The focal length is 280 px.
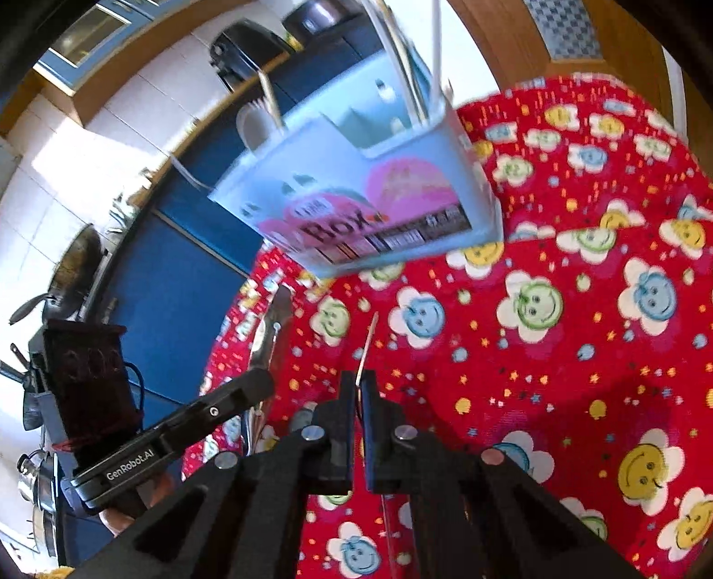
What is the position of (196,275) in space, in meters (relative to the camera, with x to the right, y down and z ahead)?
(-0.372, -0.037, 0.578)

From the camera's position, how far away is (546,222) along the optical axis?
0.162 m

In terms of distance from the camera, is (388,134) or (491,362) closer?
(491,362)

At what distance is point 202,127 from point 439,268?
0.621 meters

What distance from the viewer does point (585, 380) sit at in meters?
0.096

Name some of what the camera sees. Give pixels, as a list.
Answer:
- fork [367,346]

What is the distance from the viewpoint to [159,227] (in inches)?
19.77

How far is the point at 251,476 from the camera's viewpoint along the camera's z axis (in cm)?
6.1

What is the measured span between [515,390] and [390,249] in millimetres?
128

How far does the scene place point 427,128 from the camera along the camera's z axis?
0.385 feet

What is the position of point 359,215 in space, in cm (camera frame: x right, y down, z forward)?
(0.2, -4.8, 17.7)

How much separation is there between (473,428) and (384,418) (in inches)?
2.68

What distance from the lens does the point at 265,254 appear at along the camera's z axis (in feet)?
1.372

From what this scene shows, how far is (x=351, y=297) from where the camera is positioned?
0.219 m

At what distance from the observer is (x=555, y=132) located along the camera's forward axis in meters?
0.186

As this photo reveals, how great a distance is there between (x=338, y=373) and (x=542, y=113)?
32.4 centimetres

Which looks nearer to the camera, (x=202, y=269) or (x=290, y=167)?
(x=290, y=167)

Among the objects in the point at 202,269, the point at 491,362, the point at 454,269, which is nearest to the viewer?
the point at 491,362
